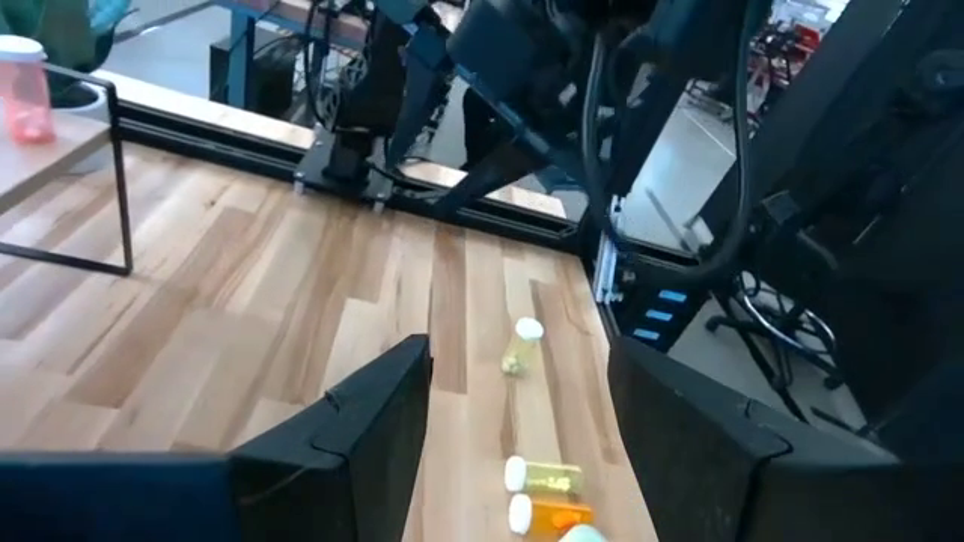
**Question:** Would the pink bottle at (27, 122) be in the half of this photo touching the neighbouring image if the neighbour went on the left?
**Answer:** Yes

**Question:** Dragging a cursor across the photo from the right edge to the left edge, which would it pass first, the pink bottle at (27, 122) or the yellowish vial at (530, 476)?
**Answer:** The yellowish vial

